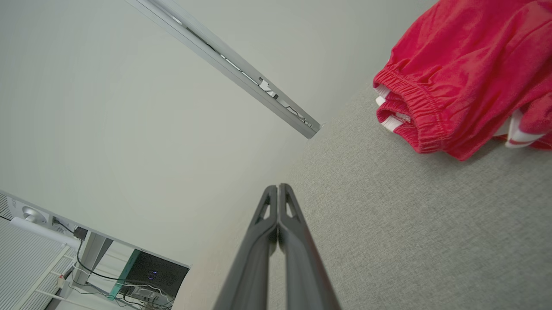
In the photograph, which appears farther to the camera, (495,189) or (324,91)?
(324,91)

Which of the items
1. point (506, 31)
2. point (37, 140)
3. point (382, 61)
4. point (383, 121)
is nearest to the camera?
point (506, 31)

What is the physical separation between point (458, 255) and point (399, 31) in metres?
0.640

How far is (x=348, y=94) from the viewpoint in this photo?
26.30 inches

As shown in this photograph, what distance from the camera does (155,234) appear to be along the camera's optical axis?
0.973 metres

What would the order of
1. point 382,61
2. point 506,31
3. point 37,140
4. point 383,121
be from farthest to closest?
1. point 37,140
2. point 382,61
3. point 383,121
4. point 506,31

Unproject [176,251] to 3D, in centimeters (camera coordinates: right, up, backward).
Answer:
(-48.4, -46.8, -103.3)

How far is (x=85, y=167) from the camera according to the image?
0.784m

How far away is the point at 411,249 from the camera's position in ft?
0.533

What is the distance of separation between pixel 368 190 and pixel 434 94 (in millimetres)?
110

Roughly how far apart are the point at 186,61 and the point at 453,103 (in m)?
0.657

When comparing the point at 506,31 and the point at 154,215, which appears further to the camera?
the point at 154,215

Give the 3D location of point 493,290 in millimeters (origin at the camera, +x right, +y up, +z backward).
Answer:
(127, -77, -115)

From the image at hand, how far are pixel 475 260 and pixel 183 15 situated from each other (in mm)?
691

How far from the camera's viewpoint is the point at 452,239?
14.4 cm

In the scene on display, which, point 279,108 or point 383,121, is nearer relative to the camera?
point 383,121

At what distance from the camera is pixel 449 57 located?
0.178 m

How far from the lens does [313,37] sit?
1.914ft

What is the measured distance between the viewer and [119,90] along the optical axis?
64.6 cm

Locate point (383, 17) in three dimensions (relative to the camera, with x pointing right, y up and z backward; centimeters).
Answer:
(29.4, 37.7, -55.4)

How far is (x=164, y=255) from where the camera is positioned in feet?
3.410

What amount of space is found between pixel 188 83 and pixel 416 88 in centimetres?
63.6

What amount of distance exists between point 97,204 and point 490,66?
118.9cm
